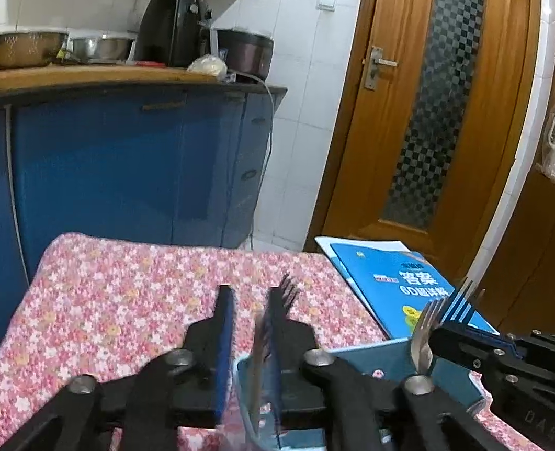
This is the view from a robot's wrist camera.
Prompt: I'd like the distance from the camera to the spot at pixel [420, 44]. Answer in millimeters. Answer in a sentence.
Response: The depth of the spot at pixel [420, 44] is 1078 millimetres.

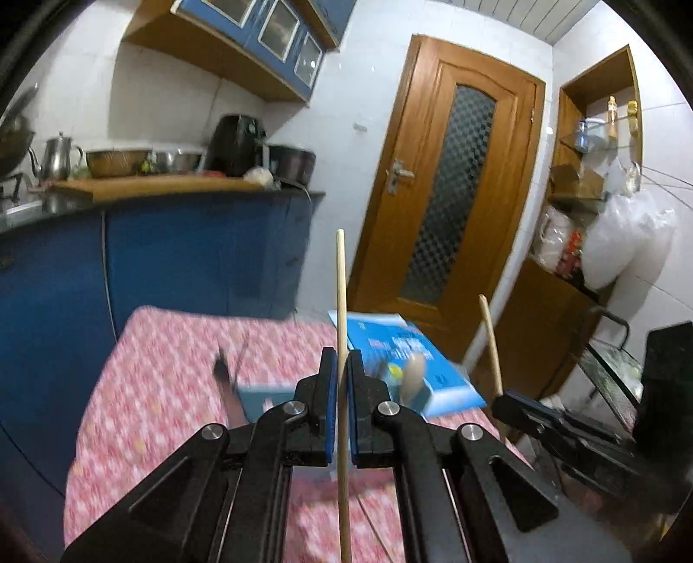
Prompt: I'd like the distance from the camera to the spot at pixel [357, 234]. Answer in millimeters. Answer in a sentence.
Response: The depth of the spot at pixel [357, 234] is 1507 millimetres.

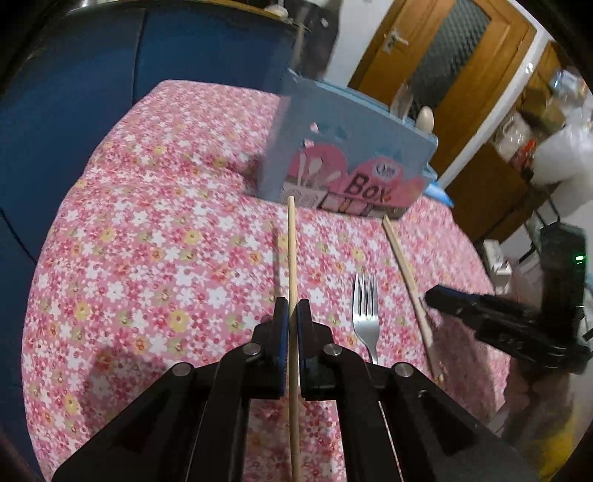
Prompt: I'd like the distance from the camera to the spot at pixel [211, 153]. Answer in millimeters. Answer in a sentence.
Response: The depth of the spot at pixel [211, 153] is 211 millimetres.

